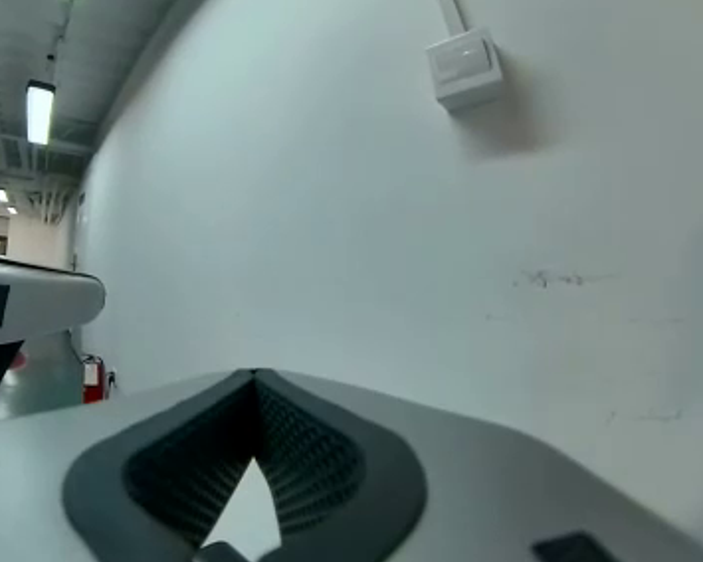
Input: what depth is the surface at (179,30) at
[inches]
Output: About 36.5in
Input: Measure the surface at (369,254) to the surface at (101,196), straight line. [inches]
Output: About 88.2in
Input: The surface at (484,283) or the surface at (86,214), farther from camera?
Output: The surface at (86,214)
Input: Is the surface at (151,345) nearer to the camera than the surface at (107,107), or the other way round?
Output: The surface at (151,345)
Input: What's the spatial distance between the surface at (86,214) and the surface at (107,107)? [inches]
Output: About 42.7in
